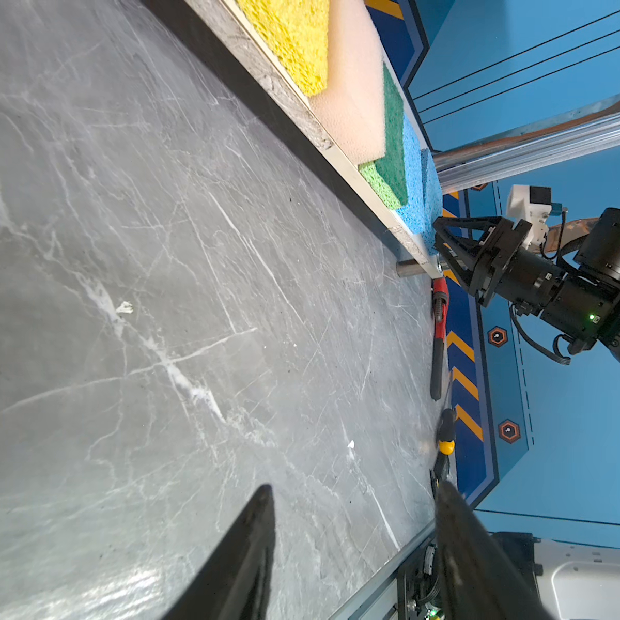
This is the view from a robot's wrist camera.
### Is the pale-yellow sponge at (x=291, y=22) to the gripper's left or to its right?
The side of the gripper that the pale-yellow sponge at (x=291, y=22) is on is the left.

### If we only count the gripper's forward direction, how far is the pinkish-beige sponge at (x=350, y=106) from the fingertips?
In the gripper's forward direction, the gap from the tips to the pinkish-beige sponge at (x=350, y=106) measures 19.3 centimetres.

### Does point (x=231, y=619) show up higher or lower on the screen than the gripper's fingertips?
In the camera image, point (x=231, y=619) appears lower than the gripper's fingertips.

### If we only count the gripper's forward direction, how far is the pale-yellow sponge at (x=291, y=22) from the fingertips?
The axial distance from the jaws to the pale-yellow sponge at (x=291, y=22) is 16.6 centimetres.

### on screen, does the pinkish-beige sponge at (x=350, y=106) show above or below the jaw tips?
In the camera image, the pinkish-beige sponge at (x=350, y=106) is above the jaw tips.

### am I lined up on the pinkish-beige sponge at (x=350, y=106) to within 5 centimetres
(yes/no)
no

